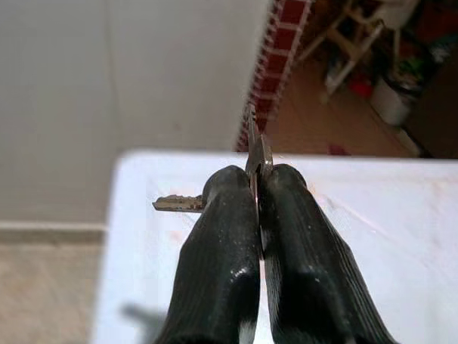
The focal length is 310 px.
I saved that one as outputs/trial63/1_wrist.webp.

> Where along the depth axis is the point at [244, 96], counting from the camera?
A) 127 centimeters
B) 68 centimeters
B
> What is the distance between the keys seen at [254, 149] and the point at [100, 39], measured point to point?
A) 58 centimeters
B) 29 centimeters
A
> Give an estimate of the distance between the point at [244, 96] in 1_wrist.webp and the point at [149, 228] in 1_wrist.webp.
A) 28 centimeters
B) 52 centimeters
B
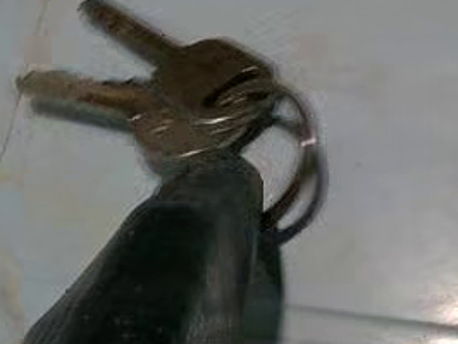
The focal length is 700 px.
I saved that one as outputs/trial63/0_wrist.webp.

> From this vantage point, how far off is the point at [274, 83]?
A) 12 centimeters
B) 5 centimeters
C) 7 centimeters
A
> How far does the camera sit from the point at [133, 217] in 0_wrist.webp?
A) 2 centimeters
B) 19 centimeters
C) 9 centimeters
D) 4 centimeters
C
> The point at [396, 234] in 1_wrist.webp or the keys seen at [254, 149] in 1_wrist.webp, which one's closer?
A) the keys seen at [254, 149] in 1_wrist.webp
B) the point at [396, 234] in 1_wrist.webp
A
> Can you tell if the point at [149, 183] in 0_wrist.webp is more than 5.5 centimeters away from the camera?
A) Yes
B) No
A
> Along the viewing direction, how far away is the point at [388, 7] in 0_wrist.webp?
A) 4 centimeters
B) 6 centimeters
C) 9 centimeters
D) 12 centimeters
D
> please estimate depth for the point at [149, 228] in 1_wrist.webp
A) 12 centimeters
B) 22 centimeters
B
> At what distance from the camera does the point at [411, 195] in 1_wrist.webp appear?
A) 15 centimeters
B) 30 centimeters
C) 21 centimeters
B
